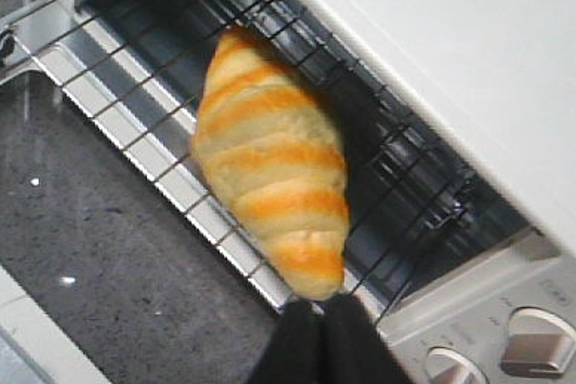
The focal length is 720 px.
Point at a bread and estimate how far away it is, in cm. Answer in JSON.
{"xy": [266, 143], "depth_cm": 35.3}
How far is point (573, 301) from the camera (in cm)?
30.5
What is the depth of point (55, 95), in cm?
44.5
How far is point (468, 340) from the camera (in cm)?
36.2
